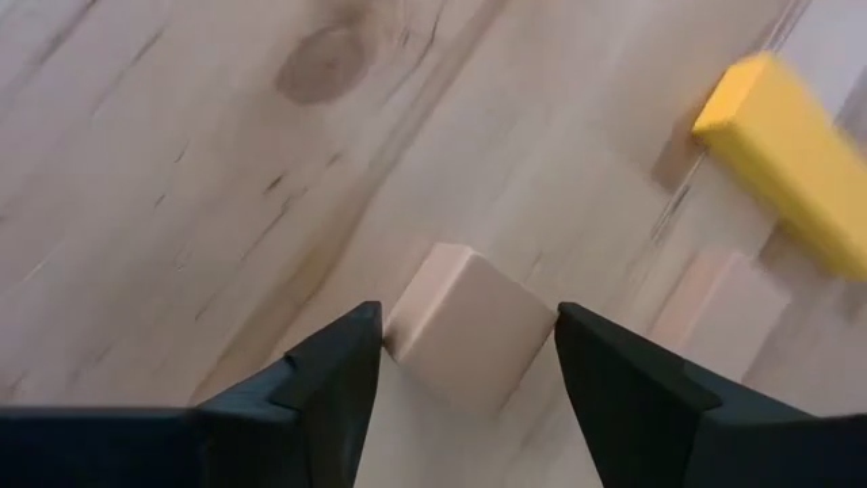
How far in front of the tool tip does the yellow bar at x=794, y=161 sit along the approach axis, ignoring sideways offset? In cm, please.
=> 4.8
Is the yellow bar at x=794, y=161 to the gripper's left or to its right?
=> right
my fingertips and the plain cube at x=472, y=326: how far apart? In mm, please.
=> 8
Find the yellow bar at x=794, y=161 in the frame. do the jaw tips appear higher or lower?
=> lower
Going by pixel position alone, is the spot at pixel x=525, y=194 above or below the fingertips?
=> above
